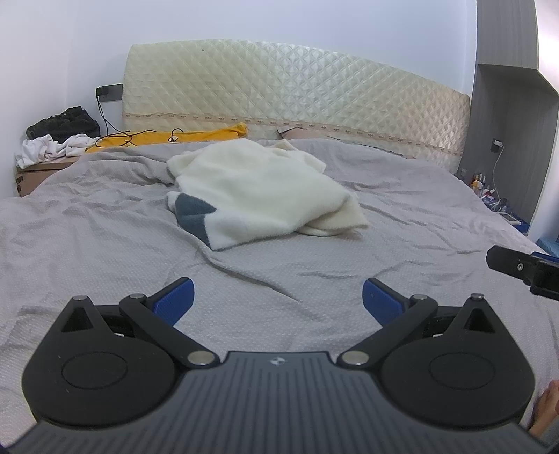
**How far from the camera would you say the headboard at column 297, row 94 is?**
107.8 centimetres.

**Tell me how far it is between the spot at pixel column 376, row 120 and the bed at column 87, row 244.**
122.2 centimetres.

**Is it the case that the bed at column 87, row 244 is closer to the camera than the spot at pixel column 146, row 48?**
Yep.

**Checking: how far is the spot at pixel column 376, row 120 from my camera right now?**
113.8 centimetres.

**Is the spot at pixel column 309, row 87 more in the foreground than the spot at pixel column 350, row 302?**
Nope.

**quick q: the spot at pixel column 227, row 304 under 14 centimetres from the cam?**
Nope.

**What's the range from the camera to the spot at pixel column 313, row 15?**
97.1 centimetres.

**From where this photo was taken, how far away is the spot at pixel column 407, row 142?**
118.8 centimetres.

